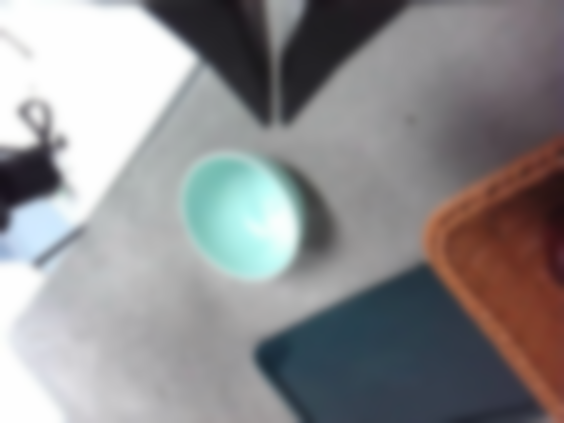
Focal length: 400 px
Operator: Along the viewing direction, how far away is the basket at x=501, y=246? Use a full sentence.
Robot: The distance from the camera to the basket at x=501, y=246 is 29.7 centimetres.
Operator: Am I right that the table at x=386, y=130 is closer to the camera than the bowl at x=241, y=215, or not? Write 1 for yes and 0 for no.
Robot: 1
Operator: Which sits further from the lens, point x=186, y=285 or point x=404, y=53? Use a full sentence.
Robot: Of point x=404, y=53 and point x=186, y=285, the one sitting further away is point x=186, y=285.
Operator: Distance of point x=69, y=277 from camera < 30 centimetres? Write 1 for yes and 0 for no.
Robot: 0
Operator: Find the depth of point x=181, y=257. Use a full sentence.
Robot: Judging by eye, point x=181, y=257 is 48.7 centimetres from the camera.
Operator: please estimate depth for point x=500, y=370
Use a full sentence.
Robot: Point x=500, y=370 appears at a camera distance of 34.5 centimetres.
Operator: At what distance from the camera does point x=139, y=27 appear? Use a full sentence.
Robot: The z-distance from the camera to point x=139, y=27 is 39.0 centimetres.
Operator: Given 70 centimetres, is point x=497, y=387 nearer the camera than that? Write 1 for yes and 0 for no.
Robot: 1
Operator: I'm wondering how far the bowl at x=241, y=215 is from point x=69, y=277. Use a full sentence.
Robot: The actual distance between point x=69, y=277 and the bowl at x=241, y=215 is close to 37.2 centimetres.
